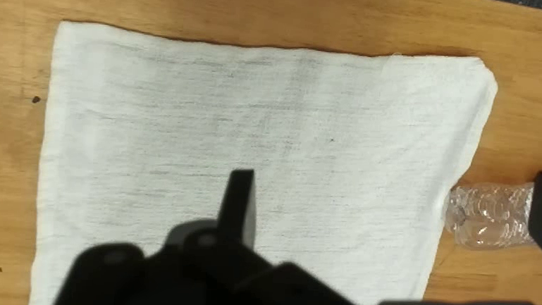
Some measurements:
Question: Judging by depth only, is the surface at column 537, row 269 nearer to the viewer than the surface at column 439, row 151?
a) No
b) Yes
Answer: a

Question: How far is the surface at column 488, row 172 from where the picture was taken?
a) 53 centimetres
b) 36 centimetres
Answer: a

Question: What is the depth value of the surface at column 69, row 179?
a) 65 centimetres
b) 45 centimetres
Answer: b

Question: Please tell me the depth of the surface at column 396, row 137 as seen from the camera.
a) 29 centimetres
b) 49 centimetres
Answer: b

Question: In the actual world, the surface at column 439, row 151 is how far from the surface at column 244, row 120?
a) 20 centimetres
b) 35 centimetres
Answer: a

